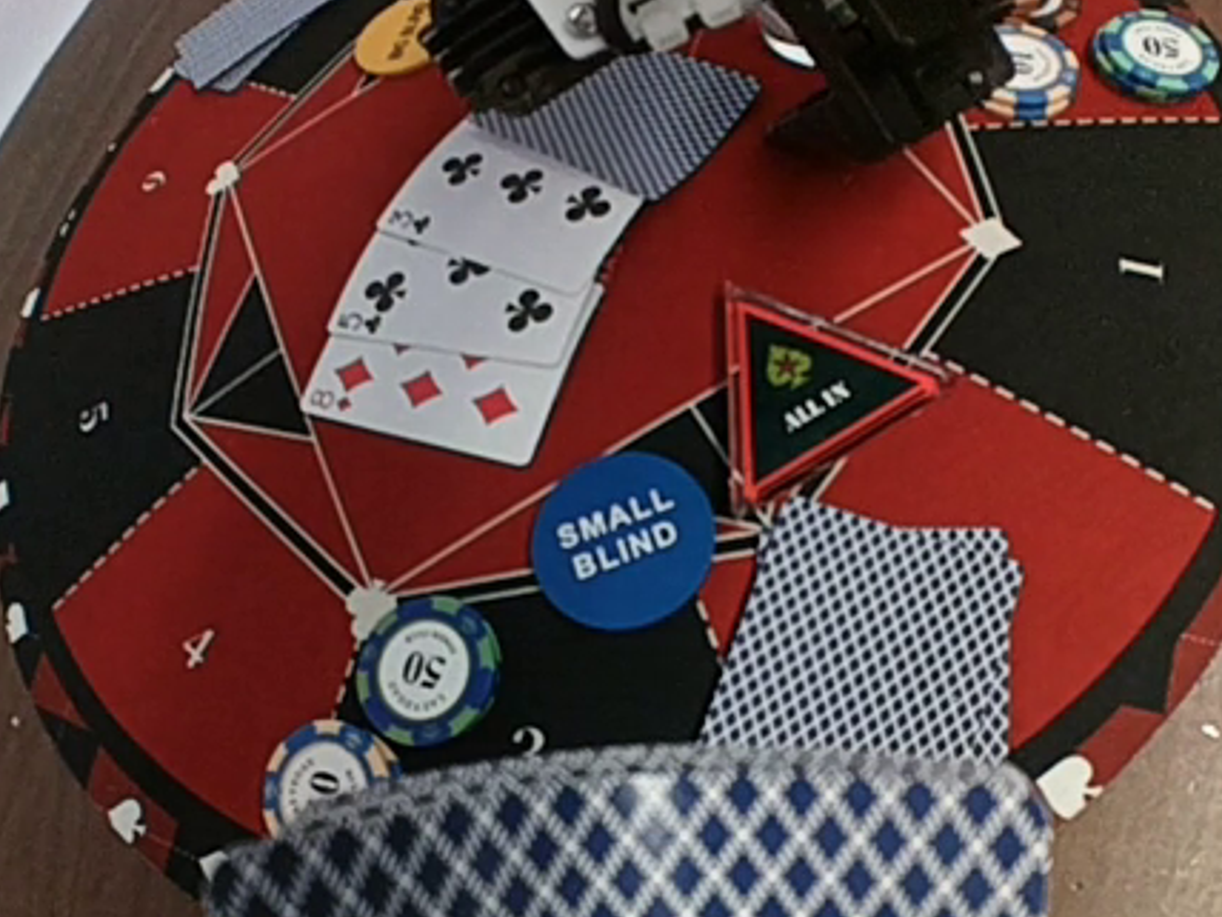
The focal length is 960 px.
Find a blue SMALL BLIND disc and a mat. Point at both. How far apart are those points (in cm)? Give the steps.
Blue SMALL BLIND disc: at (620, 541), depth ≈ 24.6 cm
Mat: at (1100, 298), depth ≈ 24.3 cm
Offset in the image plane ≈ 15.0 cm
Depth offset = 24.6 − 24.3 = 0.3 cm
Total distance = √(offset in the image plane² + depth offset²) = √(15.0² + 0.3²) = 15.0 cm
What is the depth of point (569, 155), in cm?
29.0
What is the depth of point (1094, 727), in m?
0.211
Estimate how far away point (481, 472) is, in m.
0.266
